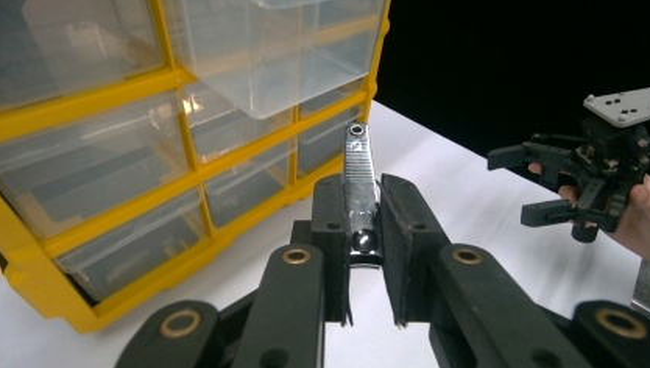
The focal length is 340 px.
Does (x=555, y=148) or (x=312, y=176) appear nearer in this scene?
(x=555, y=148)

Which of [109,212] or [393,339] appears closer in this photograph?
[109,212]

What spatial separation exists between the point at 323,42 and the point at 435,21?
1211mm

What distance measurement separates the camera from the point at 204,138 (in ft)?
0.955

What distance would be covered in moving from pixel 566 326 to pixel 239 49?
179 millimetres

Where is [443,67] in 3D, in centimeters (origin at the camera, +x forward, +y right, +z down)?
(129.8, 45.8, -44.8)

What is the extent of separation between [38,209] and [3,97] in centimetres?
7.4

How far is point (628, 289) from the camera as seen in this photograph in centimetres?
40.2

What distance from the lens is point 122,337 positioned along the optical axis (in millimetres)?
308

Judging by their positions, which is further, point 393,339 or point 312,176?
point 312,176

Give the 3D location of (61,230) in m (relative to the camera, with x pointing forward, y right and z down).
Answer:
(0.238, -0.186, 0.032)

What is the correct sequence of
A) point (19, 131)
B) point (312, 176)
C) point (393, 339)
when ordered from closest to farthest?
1. point (19, 131)
2. point (393, 339)
3. point (312, 176)

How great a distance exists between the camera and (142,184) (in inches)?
10.61

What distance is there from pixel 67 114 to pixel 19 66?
31 mm

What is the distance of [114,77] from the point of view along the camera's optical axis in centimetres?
21.6

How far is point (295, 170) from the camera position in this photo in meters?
0.417

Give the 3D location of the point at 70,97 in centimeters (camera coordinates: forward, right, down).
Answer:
(20.2, -15.2, -5.2)

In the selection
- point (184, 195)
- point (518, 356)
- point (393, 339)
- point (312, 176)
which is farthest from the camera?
point (312, 176)

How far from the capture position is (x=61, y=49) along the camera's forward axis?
0.619ft

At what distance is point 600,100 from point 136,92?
1.296 ft

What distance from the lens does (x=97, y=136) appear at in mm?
220

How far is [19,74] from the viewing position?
18.2 centimetres

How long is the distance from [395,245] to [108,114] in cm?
21.6
